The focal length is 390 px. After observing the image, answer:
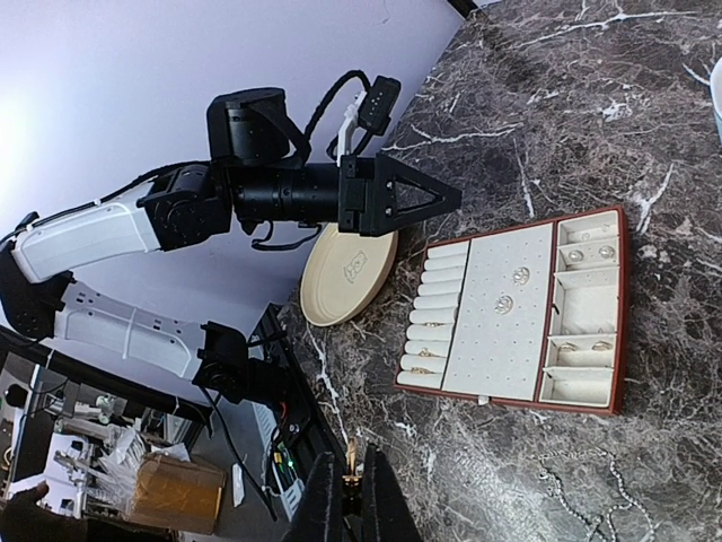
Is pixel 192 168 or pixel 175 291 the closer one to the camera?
pixel 192 168

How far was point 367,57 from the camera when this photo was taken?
2.056 feet

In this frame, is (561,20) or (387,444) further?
(561,20)

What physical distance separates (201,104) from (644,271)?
625mm

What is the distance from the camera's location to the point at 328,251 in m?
0.603

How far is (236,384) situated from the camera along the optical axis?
46.9 centimetres

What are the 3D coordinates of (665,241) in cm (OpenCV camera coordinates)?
(23.6, -2.3, 22.3)

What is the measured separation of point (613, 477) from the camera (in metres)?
0.190

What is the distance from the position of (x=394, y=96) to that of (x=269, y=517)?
527 mm

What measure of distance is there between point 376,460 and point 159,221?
31.0 cm

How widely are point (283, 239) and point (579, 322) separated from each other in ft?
1.755

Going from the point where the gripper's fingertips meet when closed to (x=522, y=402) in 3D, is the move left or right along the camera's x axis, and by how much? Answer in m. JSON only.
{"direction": "right", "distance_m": 0.124}

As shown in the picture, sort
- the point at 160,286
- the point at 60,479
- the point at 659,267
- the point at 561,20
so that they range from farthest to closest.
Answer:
the point at 60,479 → the point at 160,286 → the point at 561,20 → the point at 659,267

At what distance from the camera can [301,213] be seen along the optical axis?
1.131ft

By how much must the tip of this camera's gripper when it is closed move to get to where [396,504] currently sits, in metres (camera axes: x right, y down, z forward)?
(0.009, -0.005, -0.026)

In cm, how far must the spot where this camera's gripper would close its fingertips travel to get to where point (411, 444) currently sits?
27.7

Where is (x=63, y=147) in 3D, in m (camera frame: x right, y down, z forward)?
(-0.466, -0.202, 0.487)

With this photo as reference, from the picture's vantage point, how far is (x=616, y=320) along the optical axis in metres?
0.217

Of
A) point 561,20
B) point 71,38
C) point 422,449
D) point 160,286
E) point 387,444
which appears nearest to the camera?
point 422,449

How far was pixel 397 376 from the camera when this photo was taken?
0.364m

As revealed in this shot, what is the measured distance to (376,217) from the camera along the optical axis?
30.3 centimetres

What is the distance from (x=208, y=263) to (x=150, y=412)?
2.537ft

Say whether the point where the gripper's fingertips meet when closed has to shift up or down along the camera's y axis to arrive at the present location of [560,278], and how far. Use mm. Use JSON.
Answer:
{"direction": "up", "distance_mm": 47}

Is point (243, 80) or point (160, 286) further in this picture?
point (160, 286)

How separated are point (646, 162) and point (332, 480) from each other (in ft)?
1.117

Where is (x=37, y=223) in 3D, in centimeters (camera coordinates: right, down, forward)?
(-35.0, -5.5, 33.2)

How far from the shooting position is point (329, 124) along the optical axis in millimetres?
644
